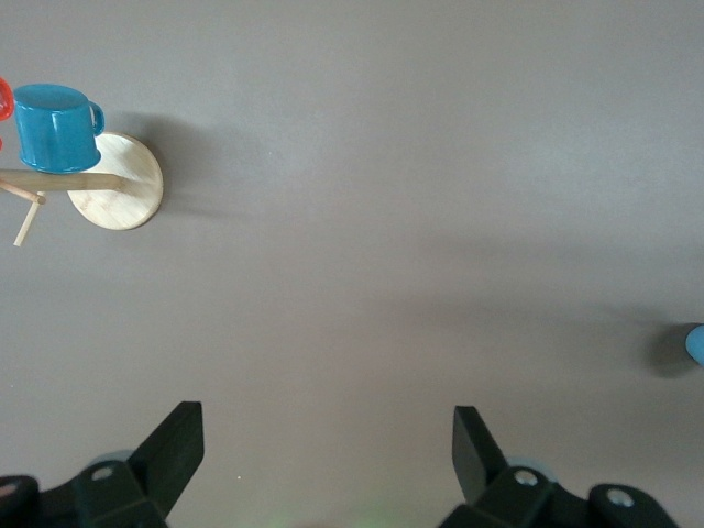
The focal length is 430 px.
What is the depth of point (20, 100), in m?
0.407
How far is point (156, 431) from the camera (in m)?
0.130
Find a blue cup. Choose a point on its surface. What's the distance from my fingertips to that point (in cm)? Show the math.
Where the fingertips would meet: pixel (328, 429), depth ≈ 16.4 cm
Blue cup: pixel (59, 123), depth ≈ 42.7 cm
Ahead = object depth - fingertip depth = 42.7 - 16.4 = 26.3 cm
Right of the fingertips ≈ -28.8 cm
Down from the fingertips ≈ -20.9 cm
Straight-line distance = √(ahead² + right² + down²) = √(26.3² + (-28.8)² + (-20.9)²) = 44.2 cm
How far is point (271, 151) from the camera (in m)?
0.576
